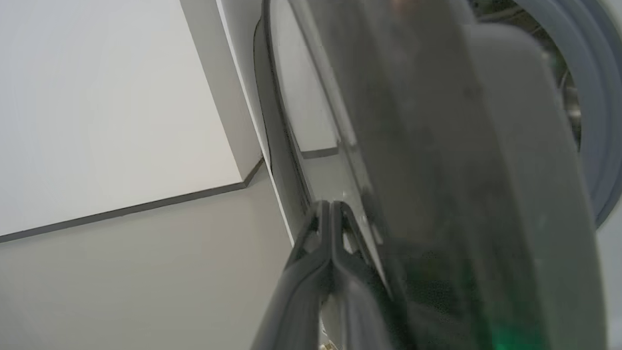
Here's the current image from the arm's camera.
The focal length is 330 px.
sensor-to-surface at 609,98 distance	18.5 centimetres
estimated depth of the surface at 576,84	19.5 centimetres
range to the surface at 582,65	18.8 centimetres
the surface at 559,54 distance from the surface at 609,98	3.9 centimetres
